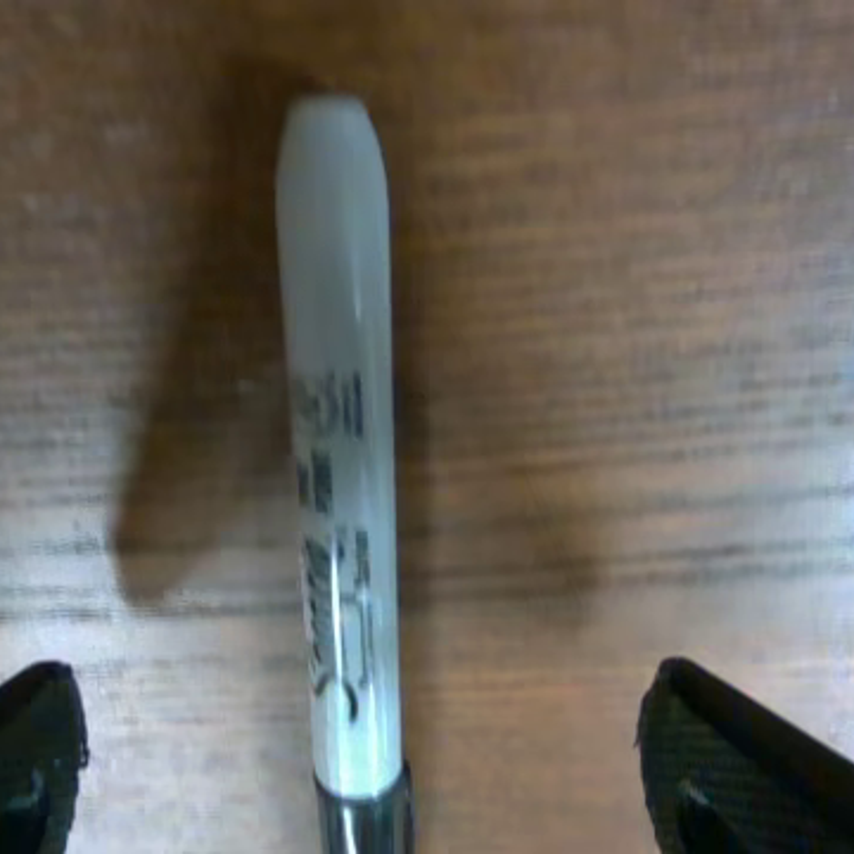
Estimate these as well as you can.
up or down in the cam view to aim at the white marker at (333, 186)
up
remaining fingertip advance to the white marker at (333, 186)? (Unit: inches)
0.3 inches
